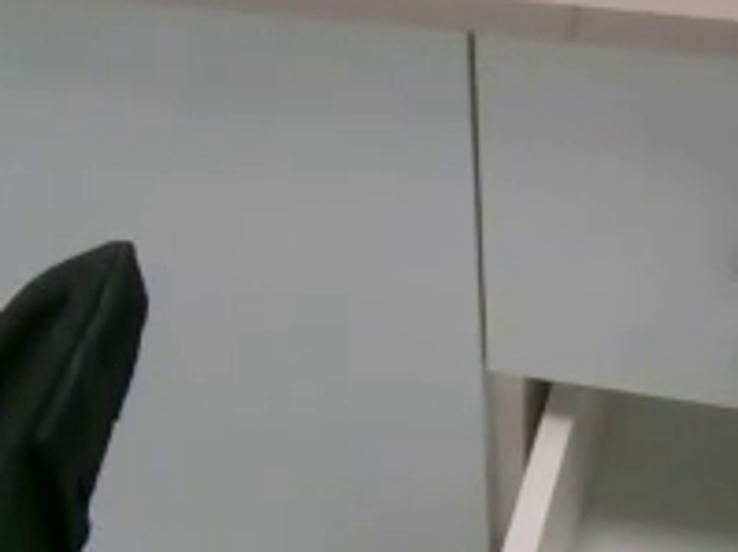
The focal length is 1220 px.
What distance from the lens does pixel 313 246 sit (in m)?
0.66

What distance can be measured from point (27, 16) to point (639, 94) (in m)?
0.30

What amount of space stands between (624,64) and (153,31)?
22.5 centimetres

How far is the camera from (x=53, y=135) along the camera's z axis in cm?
66.8

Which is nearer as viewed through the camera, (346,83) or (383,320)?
(346,83)

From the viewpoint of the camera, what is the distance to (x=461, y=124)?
22.93 inches

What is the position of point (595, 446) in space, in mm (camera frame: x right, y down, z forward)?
(150, 115, 797)

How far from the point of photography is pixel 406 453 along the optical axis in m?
0.74

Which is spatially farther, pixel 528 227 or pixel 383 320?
pixel 383 320

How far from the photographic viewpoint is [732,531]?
78.1 cm

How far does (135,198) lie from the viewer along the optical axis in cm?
67.6

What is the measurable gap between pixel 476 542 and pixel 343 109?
0.31 m

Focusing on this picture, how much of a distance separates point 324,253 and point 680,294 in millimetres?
189

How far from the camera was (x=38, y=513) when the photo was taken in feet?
0.35

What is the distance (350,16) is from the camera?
549mm

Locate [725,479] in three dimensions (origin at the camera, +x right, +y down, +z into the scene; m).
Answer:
(0.245, 0.141, 0.812)

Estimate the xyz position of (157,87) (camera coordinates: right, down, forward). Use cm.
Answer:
(-10.2, -9.1, 62.4)

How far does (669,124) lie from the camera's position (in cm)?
54.9

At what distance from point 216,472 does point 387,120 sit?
31.2 centimetres

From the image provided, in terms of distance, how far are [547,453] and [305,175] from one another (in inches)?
8.04
